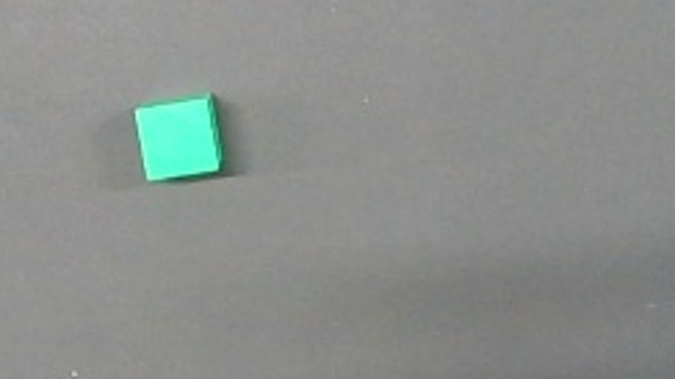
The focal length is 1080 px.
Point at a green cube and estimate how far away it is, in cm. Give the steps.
Position in the image: (178, 131)
Opposite edges: (174, 99), (185, 176)
Apparent span = sqrt((185 - 174)**2 + (176 - 99)**2) = 78 px
Real span ~ 3.7 cm
Depth = focal length * real span / apparent span = 1080 * 3.7 / 78 = 51.2 cm
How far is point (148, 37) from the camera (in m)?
0.534
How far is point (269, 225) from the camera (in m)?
0.556
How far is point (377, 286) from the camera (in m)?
0.563
